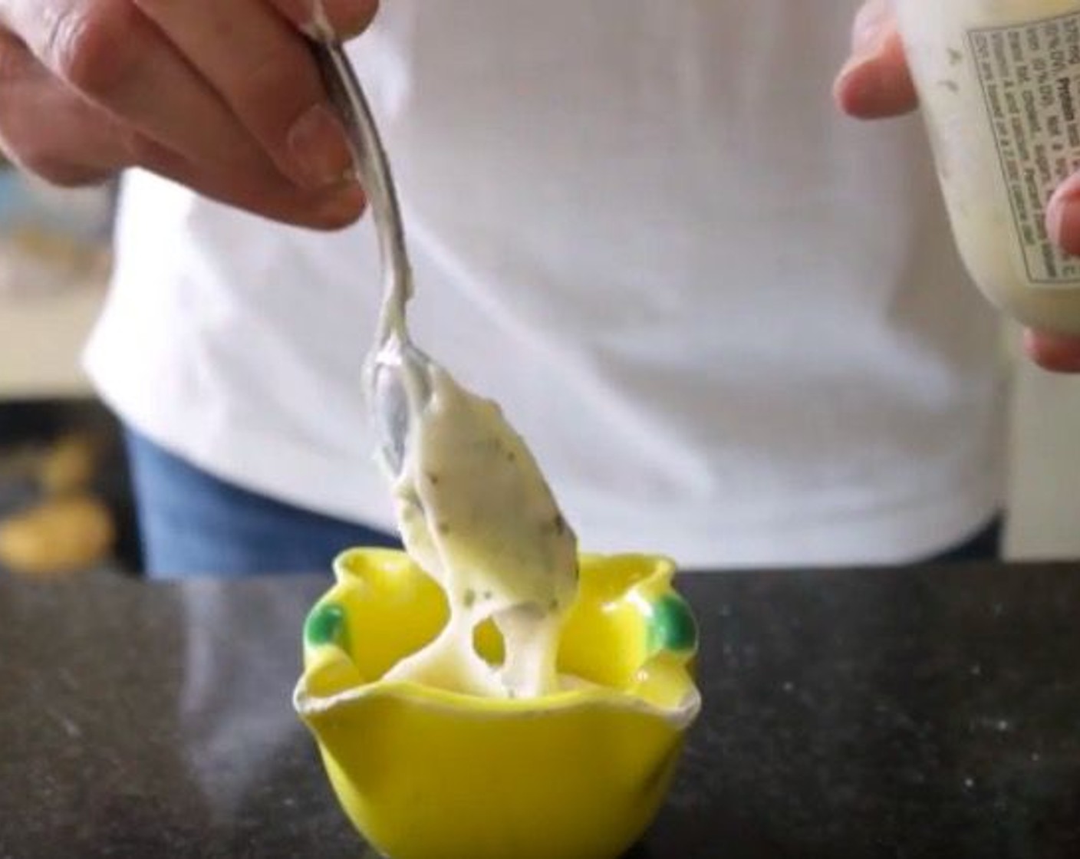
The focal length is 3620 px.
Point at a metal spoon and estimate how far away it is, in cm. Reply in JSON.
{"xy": [393, 341], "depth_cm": 78.2}
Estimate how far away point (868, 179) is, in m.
0.952
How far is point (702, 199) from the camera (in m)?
0.945
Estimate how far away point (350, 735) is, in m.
0.741
